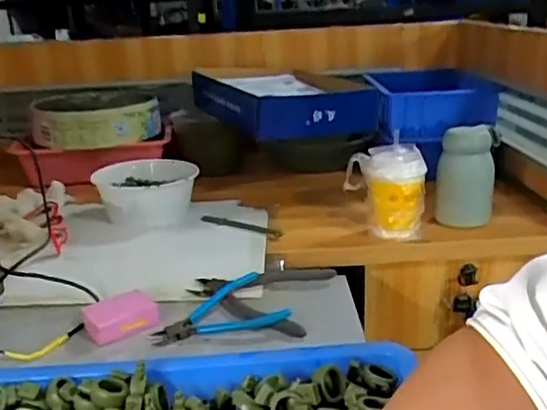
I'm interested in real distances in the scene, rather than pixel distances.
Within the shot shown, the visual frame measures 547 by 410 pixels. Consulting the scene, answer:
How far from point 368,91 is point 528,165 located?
32.7 centimetres

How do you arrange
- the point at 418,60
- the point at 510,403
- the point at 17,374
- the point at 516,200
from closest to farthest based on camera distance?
the point at 510,403 → the point at 17,374 → the point at 516,200 → the point at 418,60

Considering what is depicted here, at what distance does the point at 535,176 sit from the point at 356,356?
784 millimetres

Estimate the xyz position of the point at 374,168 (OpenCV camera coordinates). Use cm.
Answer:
(14.3, -5.1, 84.5)

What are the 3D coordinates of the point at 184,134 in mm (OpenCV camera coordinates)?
(-186, -147, 1242)

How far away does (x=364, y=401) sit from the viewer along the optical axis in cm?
40.1

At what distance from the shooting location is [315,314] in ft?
2.59

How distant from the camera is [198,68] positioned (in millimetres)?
1301

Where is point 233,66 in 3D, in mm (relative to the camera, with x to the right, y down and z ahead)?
(-93, -325, 1404)

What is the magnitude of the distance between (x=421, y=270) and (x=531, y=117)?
40.3 centimetres

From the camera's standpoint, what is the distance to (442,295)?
885 mm

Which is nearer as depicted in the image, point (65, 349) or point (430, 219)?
point (65, 349)

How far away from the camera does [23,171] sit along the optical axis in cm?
119.8

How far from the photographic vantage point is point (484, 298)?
0.38 meters

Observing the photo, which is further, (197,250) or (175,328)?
(197,250)

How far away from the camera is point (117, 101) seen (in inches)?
57.82

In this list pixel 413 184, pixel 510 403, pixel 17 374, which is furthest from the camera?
pixel 413 184

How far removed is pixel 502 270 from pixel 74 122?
79.7 cm

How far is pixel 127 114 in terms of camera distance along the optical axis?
3.769ft

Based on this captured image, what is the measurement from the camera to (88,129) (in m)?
1.14

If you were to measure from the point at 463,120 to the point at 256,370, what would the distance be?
77.5 cm

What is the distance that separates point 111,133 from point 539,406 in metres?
0.95

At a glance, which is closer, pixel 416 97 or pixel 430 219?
pixel 430 219
